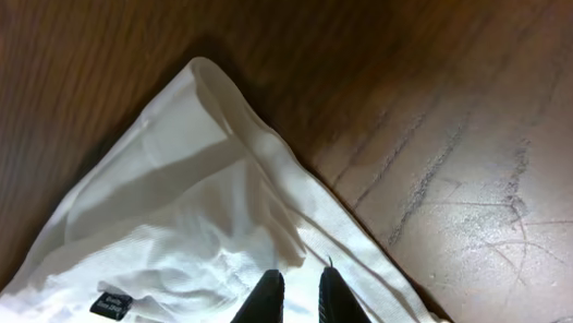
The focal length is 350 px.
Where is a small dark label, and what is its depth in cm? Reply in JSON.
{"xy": [112, 301], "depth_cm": 16.2}
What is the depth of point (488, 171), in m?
0.110
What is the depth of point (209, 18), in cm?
11.4
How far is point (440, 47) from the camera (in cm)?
10.0
